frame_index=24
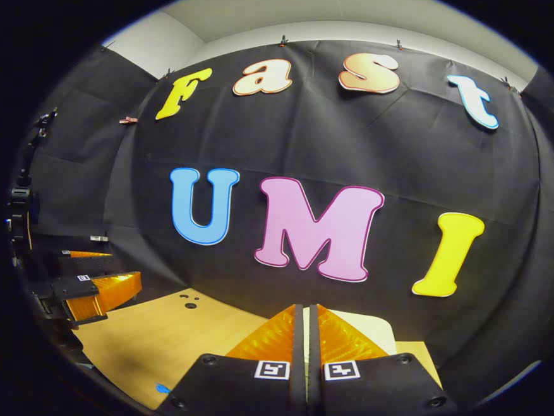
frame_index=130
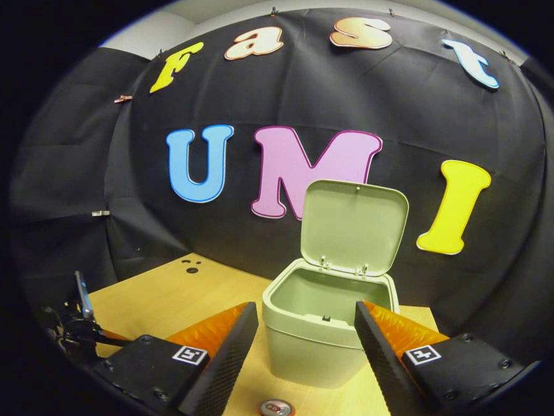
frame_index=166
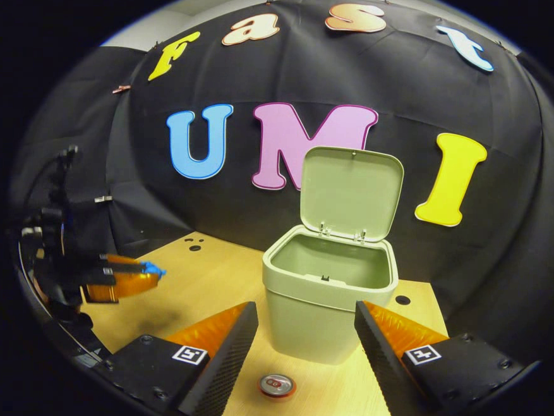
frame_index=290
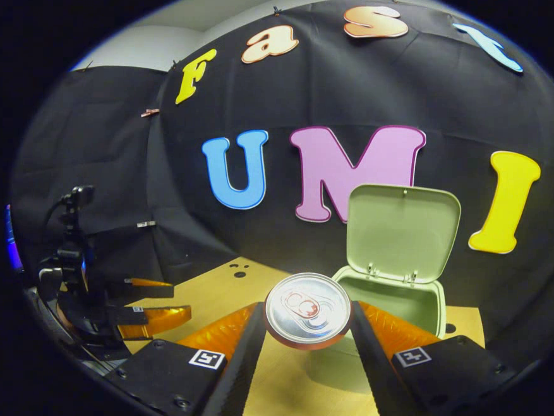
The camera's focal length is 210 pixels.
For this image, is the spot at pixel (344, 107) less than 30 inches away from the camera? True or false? True.
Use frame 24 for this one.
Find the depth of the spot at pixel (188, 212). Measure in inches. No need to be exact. 27
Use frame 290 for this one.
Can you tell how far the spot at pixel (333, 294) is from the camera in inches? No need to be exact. 5
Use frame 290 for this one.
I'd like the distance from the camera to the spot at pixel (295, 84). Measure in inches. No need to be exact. 19
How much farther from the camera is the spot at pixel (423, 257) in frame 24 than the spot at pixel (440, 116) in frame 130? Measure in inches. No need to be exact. 4
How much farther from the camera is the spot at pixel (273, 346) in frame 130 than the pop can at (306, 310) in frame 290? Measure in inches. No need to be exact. 5
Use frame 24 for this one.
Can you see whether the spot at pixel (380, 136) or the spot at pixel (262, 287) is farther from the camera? spot at pixel (262, 287)
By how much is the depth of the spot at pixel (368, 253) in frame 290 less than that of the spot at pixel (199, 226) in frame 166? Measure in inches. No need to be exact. 22
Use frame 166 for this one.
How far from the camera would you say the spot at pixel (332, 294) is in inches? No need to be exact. 9
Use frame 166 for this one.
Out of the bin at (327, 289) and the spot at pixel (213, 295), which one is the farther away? spot at pixel (213, 295)
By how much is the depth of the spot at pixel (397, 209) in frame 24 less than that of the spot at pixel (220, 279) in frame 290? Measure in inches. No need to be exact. 12
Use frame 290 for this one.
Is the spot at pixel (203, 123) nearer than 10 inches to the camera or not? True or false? False.
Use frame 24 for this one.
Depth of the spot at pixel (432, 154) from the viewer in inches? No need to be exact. 16
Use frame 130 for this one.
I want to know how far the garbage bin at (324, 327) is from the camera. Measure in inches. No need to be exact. 8
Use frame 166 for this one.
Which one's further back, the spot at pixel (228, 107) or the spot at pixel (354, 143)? spot at pixel (228, 107)
